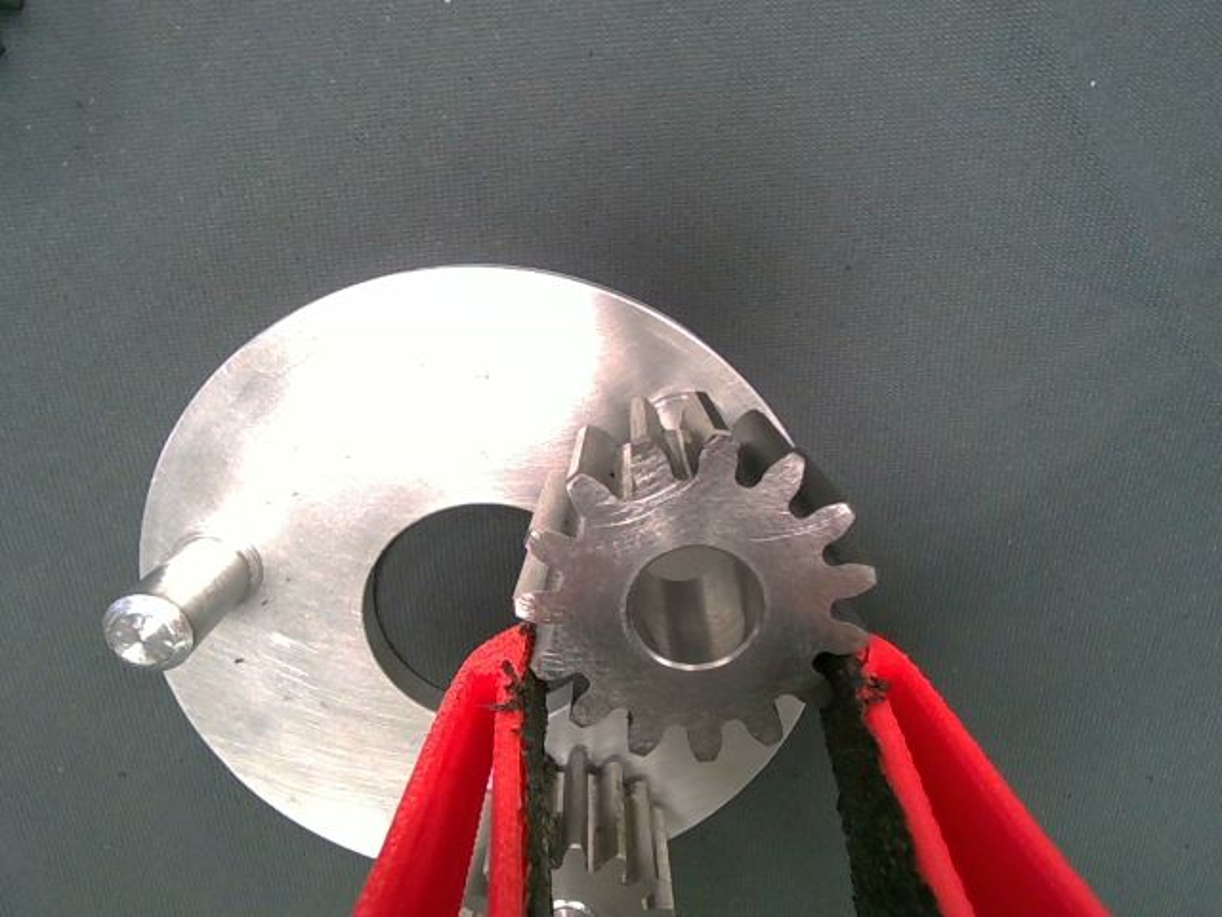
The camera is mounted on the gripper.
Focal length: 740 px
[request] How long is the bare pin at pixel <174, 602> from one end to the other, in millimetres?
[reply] 26 millimetres
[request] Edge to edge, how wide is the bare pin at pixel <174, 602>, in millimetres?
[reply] 13 millimetres
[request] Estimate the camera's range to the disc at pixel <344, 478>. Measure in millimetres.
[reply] 136 millimetres
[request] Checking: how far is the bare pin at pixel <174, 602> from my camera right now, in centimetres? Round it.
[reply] 12 centimetres
